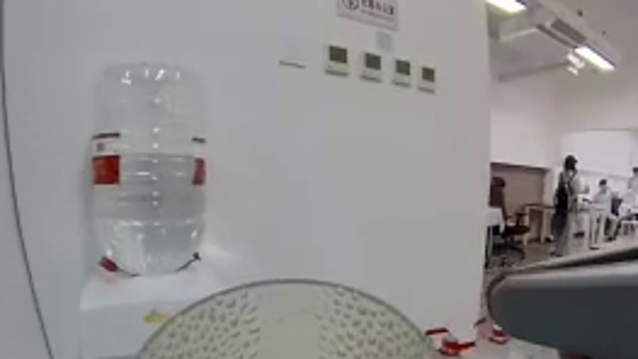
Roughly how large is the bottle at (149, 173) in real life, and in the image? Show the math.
Physical size ≈ 43.4 cm
Edge pixels: (149, 64), (149, 272)
Apparent size = 272 − 64 = 208 px
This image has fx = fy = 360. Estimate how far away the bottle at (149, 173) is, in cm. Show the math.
Depth = focal length × physical size / apparent size = 360 × 43.4 / 208 = 75.1 cm
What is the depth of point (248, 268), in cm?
105.6
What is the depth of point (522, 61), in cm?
467.6
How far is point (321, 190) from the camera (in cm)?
114.5
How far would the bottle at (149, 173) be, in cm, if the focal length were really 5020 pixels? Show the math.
Depth = focal length × physical size / apparent size = 5020 × 43.4 / 208 = 1047.4 cm
